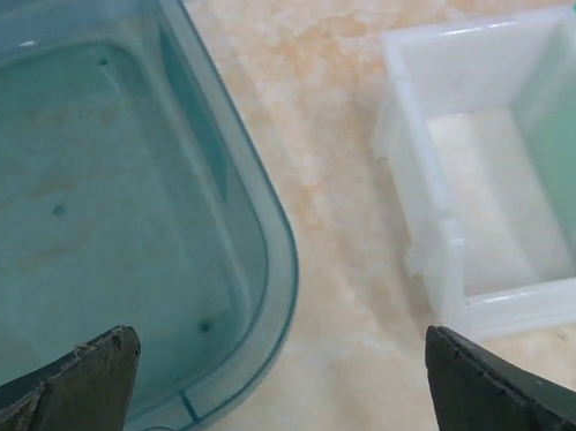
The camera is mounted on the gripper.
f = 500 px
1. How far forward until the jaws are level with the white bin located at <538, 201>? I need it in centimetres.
17.4
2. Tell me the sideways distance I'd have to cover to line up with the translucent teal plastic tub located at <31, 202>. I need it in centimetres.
17.4 left
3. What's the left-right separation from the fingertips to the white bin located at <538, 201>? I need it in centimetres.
17.5 right
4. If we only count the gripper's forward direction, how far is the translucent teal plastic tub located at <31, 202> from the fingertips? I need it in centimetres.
18.3
